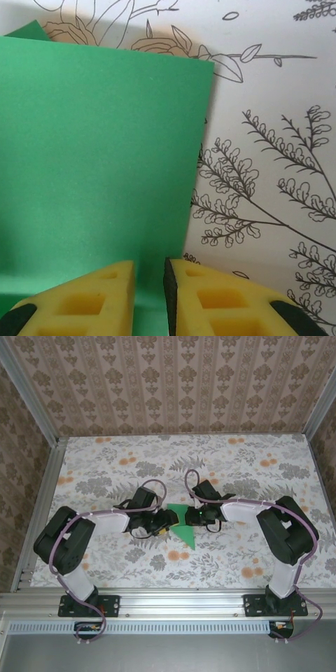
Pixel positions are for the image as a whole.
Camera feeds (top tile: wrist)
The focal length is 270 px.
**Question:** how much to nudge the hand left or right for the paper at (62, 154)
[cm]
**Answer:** Around 2.9 cm to the left.

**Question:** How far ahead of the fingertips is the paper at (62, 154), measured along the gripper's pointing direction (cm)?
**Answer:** 1.4 cm forward.

